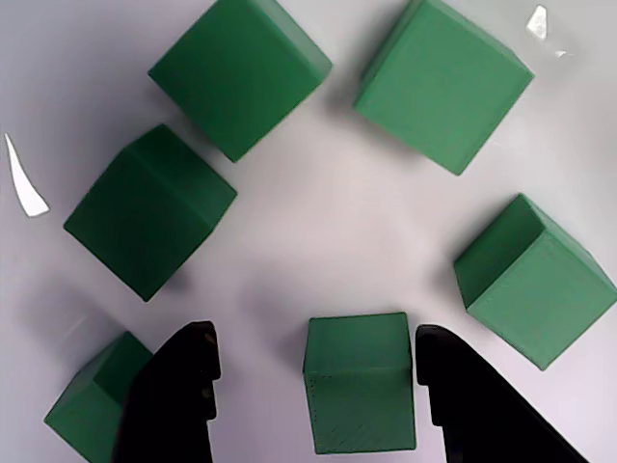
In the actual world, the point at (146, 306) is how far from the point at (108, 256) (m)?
0.033
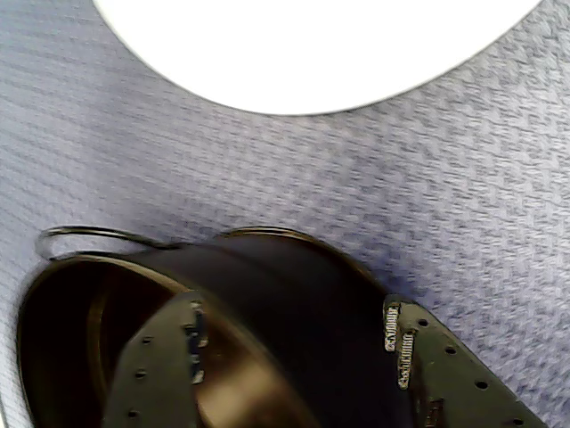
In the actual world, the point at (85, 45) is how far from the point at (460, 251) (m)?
0.222
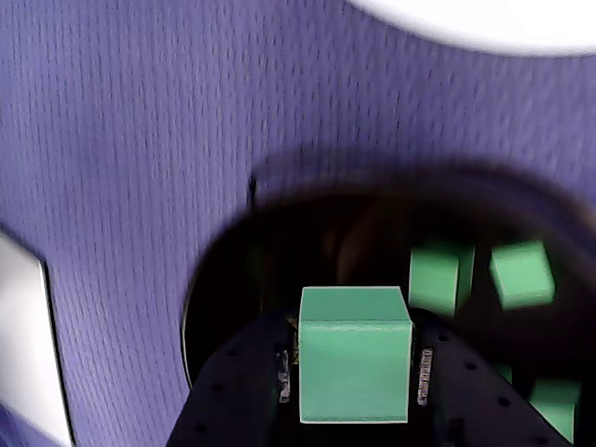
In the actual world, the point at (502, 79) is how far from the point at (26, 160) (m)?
0.312
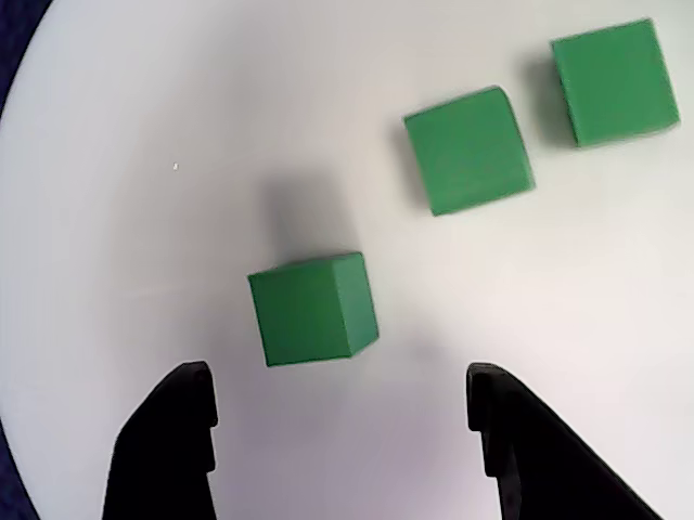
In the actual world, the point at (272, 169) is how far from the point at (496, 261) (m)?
0.062
